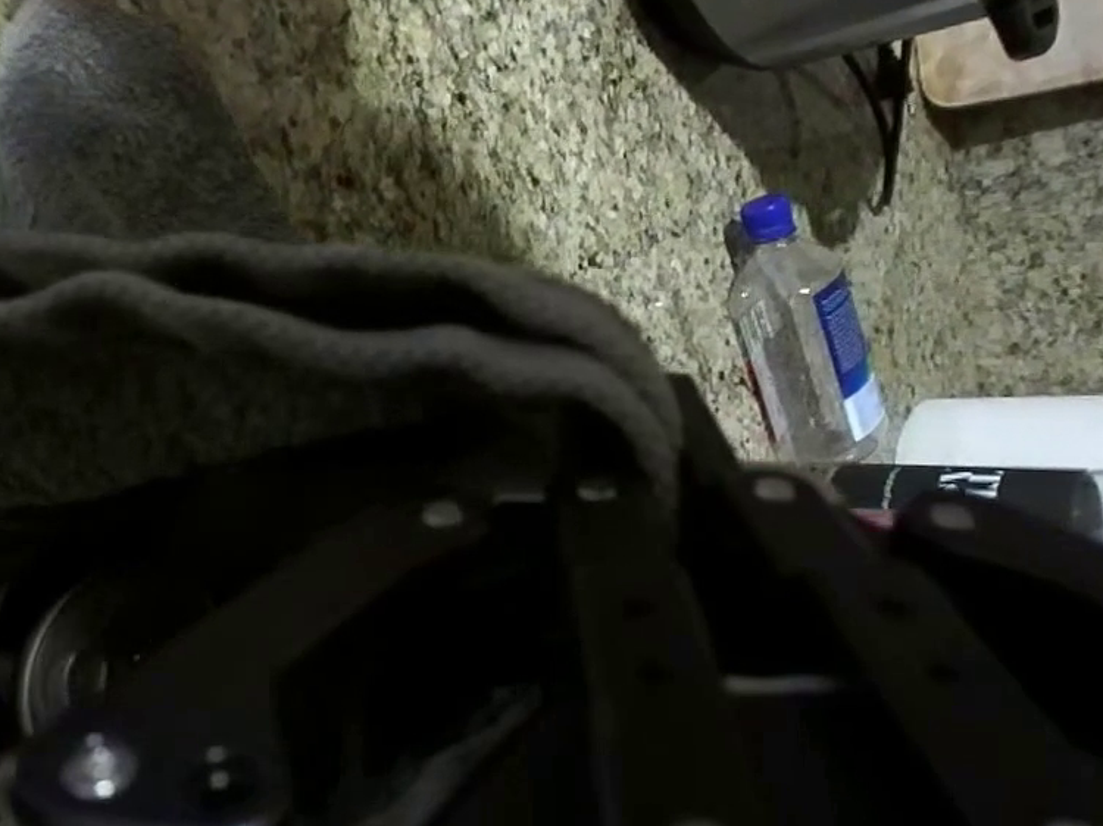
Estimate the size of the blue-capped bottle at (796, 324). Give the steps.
Actual size ≈ 17.8 cm
Opposite edges: (759, 197), (837, 460)
Apparent size = √((837 − 759)² + (460 − 197)²) = 274 px
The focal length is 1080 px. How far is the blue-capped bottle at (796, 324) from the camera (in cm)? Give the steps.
Depth = focal length × actual size ÷ apparent size = 1080 × 17.8 ÷ 274 = 70.2 cm
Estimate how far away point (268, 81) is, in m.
0.456
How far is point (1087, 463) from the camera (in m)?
0.737
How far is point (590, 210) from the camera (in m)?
0.605
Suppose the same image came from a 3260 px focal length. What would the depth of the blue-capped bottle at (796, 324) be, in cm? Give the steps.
Depth = focal length × actual size ÷ apparent size = 3260 × 17.8 ÷ 274 = 211.8 cm
